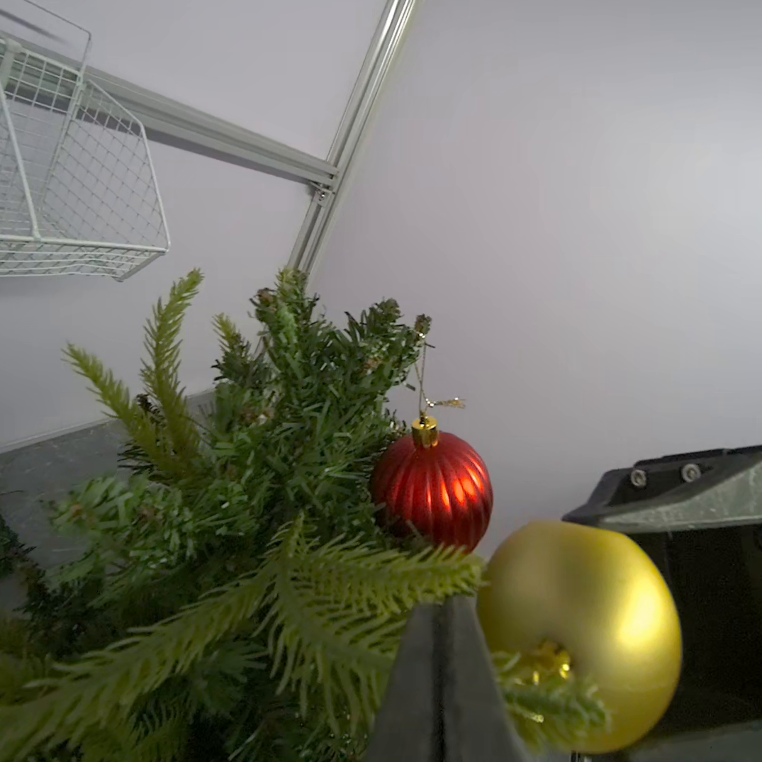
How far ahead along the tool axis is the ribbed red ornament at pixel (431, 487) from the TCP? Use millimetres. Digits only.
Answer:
90
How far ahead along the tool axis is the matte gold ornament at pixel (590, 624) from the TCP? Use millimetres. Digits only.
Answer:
8
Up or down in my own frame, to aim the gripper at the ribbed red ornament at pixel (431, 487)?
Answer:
down
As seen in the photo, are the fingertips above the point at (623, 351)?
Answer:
no
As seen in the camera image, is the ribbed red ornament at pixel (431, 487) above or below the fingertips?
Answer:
above
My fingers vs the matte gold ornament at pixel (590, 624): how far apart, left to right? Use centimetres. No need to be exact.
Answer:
4 right
